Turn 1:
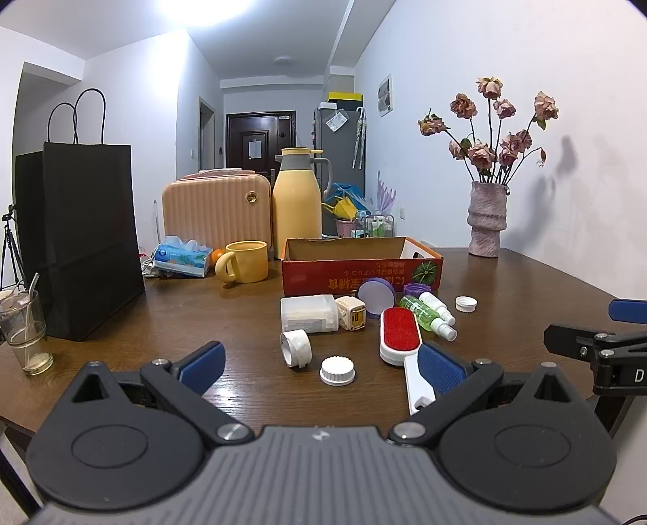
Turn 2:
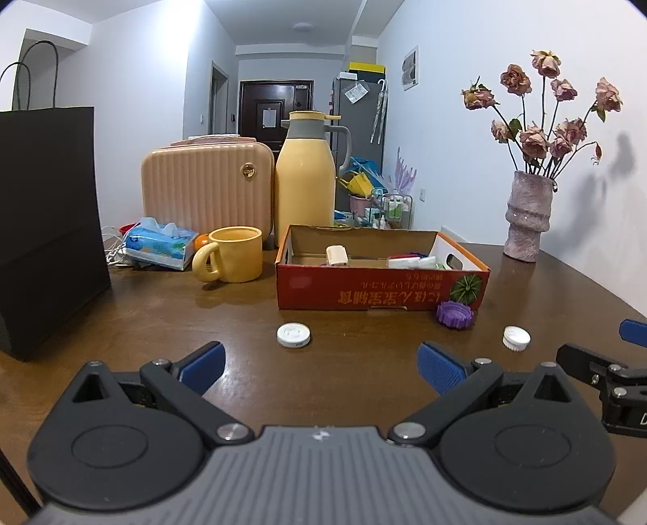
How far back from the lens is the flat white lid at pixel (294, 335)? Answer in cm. Around 35.9 centimeters
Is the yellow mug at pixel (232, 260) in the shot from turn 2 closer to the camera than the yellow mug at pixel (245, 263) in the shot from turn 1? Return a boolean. True
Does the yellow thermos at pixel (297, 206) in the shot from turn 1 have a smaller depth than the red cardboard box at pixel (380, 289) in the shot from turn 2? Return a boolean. False
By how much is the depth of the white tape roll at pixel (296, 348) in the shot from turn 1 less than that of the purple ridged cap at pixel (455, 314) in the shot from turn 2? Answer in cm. 5.6 centimeters
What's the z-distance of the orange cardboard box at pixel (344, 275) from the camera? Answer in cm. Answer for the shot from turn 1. Around 57.8 centimeters
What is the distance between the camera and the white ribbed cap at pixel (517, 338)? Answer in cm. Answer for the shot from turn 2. Around 34.4 centimeters
